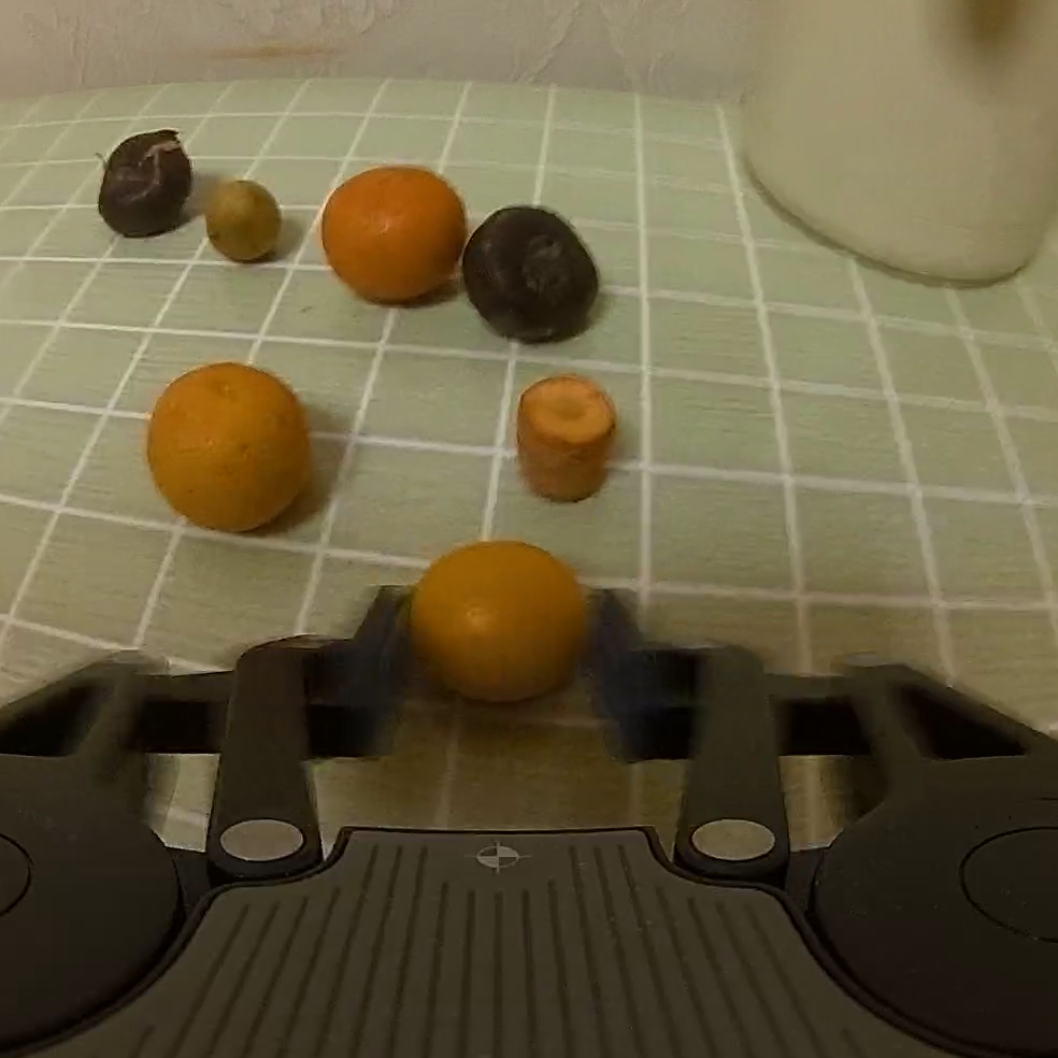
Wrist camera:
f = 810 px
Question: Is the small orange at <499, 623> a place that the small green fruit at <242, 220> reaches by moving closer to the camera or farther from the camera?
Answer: closer

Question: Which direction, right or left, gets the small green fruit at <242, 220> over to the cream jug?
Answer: right

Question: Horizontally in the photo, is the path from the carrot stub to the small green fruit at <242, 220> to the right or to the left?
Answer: left

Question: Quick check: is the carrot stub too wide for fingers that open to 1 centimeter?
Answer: Yes

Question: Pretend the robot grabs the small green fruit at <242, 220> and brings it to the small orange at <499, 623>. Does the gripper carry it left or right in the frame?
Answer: right

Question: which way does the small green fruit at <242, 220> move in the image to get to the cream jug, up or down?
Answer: up

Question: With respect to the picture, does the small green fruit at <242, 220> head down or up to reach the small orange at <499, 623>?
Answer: down

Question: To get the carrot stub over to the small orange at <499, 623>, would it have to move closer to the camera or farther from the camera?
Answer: closer

